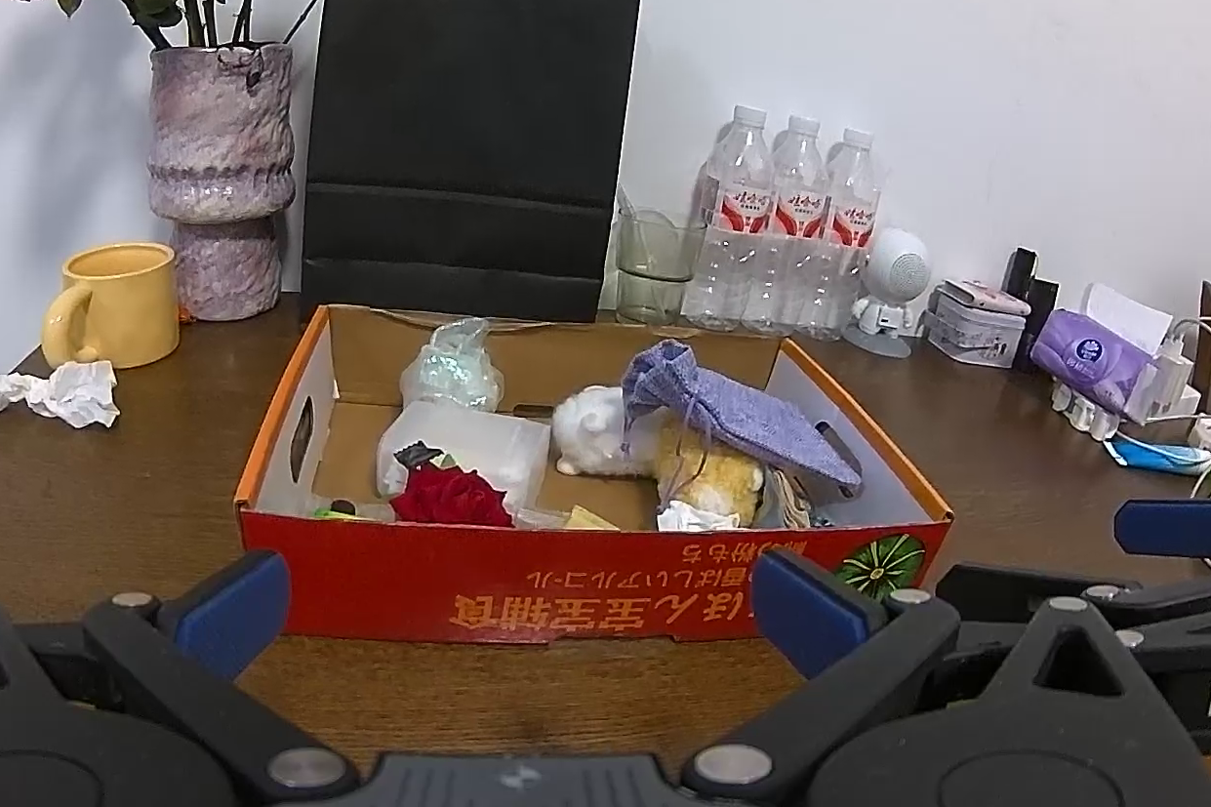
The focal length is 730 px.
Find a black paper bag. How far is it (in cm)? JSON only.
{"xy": [473, 152], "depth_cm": 55.6}
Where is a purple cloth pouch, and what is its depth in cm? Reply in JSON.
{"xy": [742, 406], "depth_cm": 39.5}
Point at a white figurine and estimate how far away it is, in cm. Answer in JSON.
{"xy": [597, 430], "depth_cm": 42.1}
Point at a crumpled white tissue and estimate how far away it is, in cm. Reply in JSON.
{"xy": [54, 393], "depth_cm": 42.6}
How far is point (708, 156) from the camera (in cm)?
68.0
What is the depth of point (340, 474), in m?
0.41
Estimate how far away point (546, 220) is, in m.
0.58
